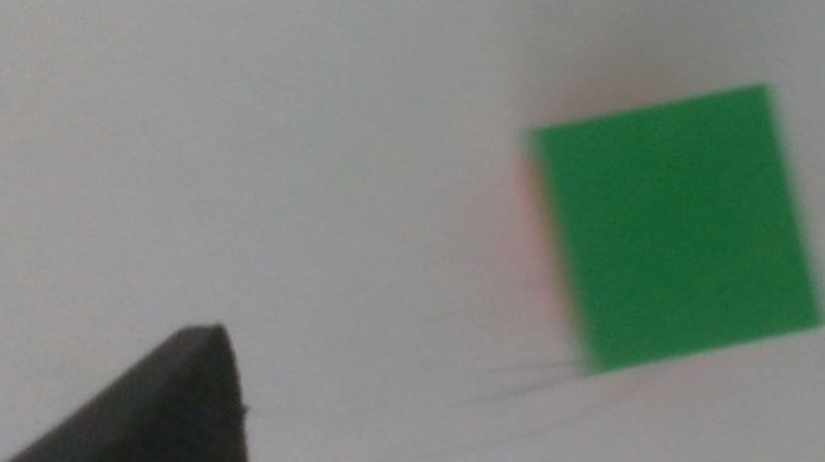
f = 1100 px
distance left right from fingers to the green cube (cm)?
Right 1.7 centimeters

Approach-axis distance from fingertips to the green cube, please. (Unit: cm)
About 7.9 centimeters

